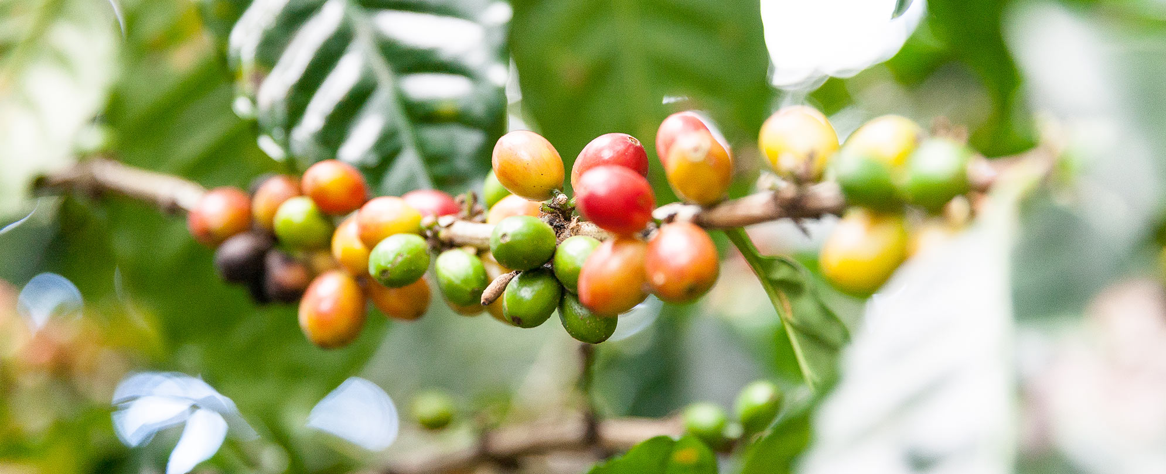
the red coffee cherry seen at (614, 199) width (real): 1.5 cm.
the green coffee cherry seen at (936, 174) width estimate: 1.4 cm.
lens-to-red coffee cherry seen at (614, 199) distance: 16.0 cm.
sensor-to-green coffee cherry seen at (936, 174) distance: 14.8 cm.
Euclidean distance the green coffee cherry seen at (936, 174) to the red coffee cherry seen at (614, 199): 5.8 cm.
